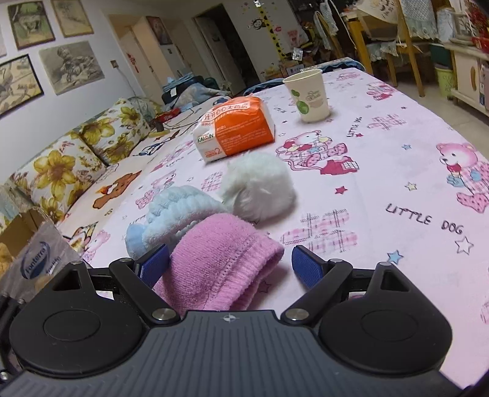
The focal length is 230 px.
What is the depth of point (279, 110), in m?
0.449
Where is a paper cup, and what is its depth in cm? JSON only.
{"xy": [306, 86], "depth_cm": 29.1}
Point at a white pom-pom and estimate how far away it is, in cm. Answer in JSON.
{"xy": [257, 189], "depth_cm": 17.0}
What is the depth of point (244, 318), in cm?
5.4
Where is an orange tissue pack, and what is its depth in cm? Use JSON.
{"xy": [240, 124], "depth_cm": 31.0}
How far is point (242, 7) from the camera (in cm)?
277.1
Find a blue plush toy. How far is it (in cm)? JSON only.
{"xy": [177, 208], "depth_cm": 16.2}
